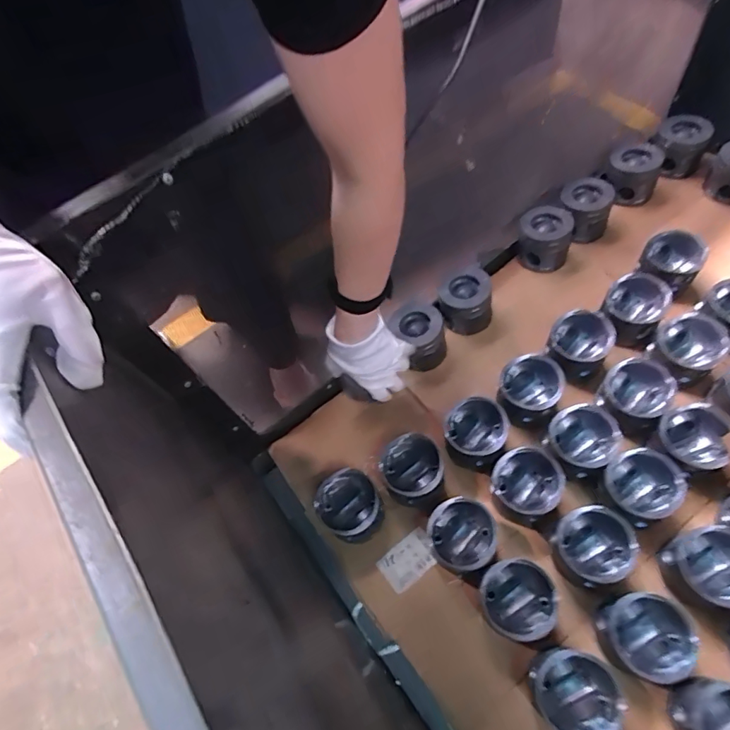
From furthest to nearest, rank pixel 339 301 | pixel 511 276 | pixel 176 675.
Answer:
pixel 511 276 → pixel 339 301 → pixel 176 675

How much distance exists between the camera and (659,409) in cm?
63.0

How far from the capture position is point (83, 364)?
32.5 cm

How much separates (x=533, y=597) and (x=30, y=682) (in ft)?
2.857

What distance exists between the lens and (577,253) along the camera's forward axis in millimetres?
852

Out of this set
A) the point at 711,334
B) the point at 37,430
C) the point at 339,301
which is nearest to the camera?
the point at 37,430

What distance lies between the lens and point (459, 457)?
2.302 ft

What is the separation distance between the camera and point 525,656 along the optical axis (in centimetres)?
58.0

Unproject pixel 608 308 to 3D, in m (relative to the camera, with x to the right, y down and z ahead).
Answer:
(0.363, -0.085, 0.714)

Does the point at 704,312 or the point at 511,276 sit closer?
the point at 704,312

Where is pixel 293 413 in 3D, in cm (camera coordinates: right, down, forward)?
(-12.0, 8.1, 80.3)

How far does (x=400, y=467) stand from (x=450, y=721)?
0.978 feet

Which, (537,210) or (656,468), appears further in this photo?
(537,210)

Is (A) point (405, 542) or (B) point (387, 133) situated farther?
(A) point (405, 542)

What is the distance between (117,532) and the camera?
0.805 feet

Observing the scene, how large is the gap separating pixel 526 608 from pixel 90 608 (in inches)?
30.81

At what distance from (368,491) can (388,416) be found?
12.8 centimetres

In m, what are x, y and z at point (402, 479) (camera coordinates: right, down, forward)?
(0.052, 0.159, 0.670)

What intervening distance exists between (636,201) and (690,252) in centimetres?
17.7

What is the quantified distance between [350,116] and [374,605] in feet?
1.892

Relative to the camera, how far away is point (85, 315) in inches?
12.79

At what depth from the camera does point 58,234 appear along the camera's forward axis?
1.229 ft

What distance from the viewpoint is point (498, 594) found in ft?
1.892
